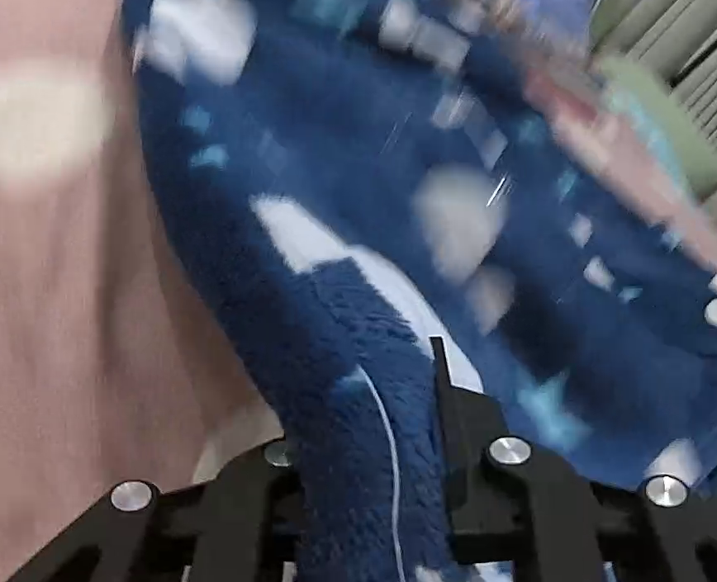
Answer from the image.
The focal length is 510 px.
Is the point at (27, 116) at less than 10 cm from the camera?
no
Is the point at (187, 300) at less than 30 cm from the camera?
yes
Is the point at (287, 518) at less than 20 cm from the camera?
yes
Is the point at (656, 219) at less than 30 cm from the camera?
no
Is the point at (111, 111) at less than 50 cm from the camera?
yes
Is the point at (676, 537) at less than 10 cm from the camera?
yes
